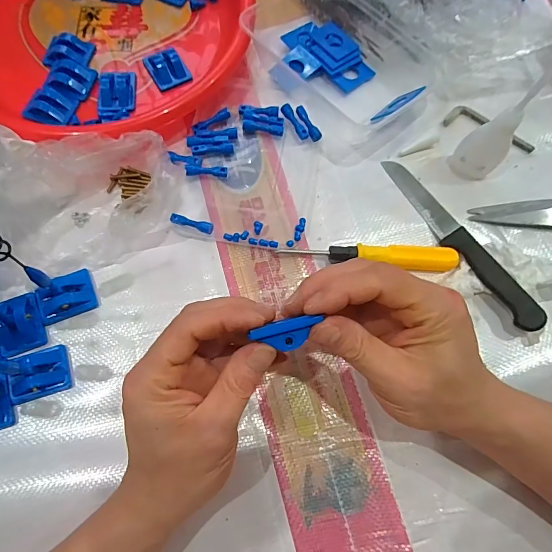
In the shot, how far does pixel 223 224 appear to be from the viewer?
0.33 meters

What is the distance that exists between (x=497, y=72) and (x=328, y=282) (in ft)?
1.09

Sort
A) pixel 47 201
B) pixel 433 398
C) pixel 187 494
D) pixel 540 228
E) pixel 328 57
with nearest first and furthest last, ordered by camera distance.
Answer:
pixel 187 494
pixel 433 398
pixel 47 201
pixel 540 228
pixel 328 57

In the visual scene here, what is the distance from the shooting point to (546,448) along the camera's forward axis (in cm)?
22.7

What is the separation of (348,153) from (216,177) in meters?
0.12

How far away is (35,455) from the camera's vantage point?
0.25m

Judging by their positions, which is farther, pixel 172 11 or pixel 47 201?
pixel 172 11

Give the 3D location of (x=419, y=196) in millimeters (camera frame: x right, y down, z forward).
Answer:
(121, -67, 347)

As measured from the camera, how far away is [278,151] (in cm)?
35.6

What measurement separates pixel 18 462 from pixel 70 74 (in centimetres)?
33.8

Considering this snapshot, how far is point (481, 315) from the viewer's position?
12.32 inches

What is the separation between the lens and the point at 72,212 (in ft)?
1.05

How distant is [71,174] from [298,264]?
7.95 inches

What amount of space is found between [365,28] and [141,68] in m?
0.22

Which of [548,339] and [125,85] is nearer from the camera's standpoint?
[548,339]

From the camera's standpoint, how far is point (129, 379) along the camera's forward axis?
7.89 inches

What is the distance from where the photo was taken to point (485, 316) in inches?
12.35

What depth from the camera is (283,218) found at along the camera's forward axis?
33.2 cm

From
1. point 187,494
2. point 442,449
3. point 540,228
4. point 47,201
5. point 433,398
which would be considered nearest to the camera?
point 187,494

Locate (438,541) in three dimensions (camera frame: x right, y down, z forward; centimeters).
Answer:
(10.6, 17.8, 25.8)

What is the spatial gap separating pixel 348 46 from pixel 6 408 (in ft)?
1.42

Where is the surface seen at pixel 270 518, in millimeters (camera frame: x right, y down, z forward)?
(-5, 165, 253)

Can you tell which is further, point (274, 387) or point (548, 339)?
point (548, 339)
